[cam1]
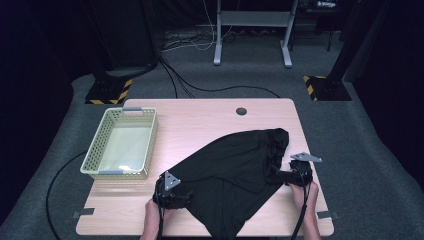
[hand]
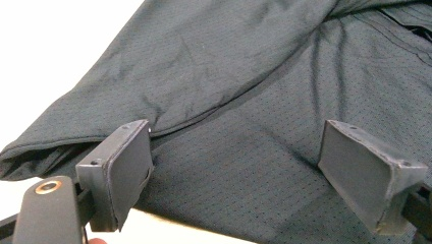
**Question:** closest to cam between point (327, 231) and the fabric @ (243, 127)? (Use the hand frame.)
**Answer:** point (327, 231)

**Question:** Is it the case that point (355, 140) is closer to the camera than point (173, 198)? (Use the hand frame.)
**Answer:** yes

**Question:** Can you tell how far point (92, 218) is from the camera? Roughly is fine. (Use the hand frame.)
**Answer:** ~69 mm

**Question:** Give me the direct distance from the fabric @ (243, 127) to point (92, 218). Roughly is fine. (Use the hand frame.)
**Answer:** ~110 mm

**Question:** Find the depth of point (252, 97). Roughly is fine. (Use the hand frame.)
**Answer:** ~171 mm

